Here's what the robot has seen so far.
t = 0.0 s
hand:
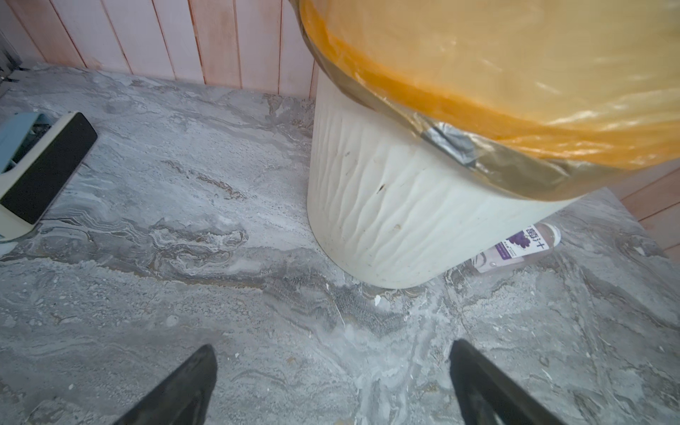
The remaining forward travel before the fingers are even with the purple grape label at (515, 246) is 21 cm.
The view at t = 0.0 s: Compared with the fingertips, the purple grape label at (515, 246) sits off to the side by 25 cm to the right.
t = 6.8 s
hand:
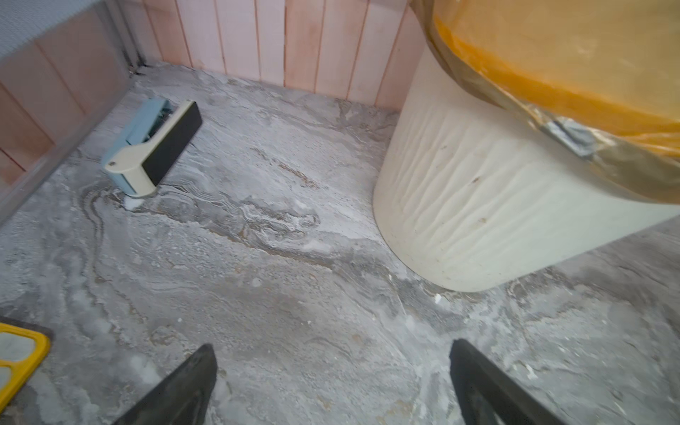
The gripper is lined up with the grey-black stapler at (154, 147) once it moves 21 cm to the left and 3 cm up.
